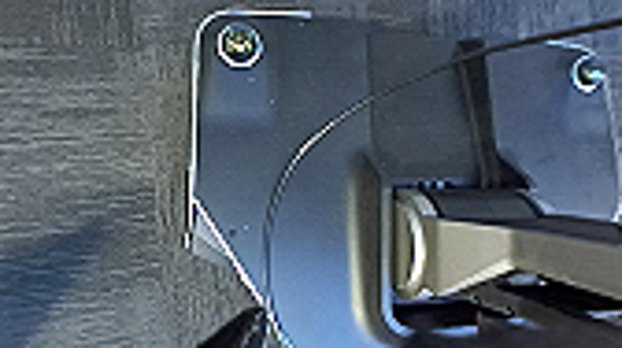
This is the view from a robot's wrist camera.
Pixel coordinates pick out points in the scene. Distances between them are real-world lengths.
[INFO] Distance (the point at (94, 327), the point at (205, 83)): 54.0 centimetres
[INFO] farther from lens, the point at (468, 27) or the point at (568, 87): the point at (468, 27)
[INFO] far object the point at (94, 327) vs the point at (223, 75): the point at (94, 327)
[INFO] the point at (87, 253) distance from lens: 62.7 centimetres
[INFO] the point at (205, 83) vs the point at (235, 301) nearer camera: the point at (205, 83)
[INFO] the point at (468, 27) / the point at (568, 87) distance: 36.6 centimetres
